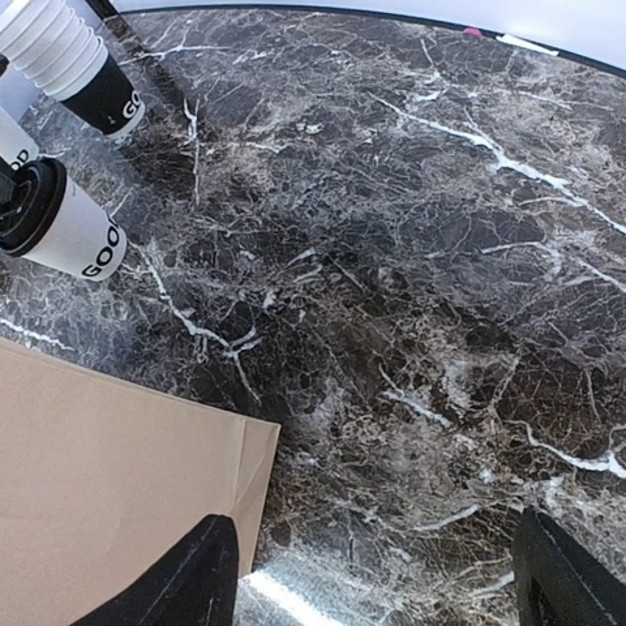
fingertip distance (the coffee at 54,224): 34.6 centimetres
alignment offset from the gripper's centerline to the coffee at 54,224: 25.8 centimetres to the left / 2.6 centimetres up
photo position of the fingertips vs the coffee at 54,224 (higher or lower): lower
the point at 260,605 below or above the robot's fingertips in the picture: below
